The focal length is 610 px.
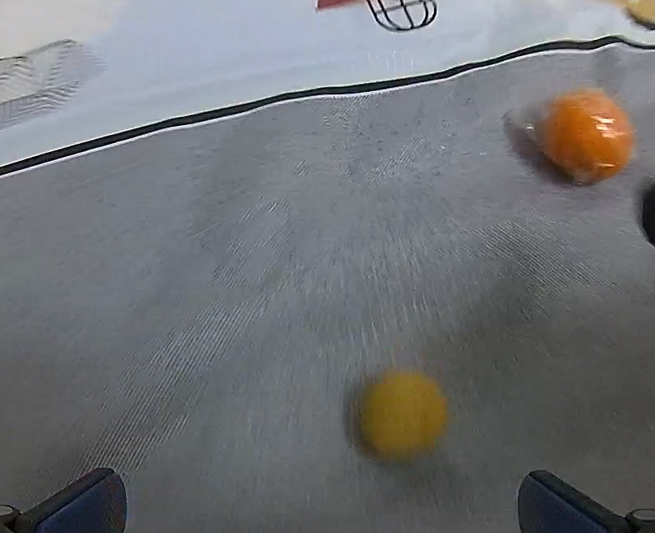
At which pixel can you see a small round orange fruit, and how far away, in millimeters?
(584, 135), 218 millimeters

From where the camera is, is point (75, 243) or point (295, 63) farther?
point (295, 63)

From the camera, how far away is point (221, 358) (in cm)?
19.2

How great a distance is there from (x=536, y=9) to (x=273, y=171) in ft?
0.548

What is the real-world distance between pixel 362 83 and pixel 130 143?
102 mm

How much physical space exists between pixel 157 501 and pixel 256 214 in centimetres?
10.6

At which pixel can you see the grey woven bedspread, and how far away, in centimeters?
[18,355], 19.0 centimeters

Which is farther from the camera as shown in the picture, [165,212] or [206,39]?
[206,39]

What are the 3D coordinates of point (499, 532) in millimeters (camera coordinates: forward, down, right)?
(167, 80, 53)

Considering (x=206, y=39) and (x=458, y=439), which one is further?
(x=206, y=39)

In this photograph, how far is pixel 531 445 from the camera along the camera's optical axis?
18.1 cm

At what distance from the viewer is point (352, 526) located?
0.549ft

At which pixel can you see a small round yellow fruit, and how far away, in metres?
(400, 414), 0.182 metres

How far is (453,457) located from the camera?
0.179 meters

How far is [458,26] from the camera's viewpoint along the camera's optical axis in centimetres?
27.3

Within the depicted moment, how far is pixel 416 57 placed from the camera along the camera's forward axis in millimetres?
264

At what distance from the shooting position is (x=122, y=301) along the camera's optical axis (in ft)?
0.661

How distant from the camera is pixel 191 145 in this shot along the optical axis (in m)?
0.237

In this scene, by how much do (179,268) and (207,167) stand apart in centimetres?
4.5

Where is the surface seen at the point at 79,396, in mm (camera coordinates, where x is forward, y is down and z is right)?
(184, 41, -82)
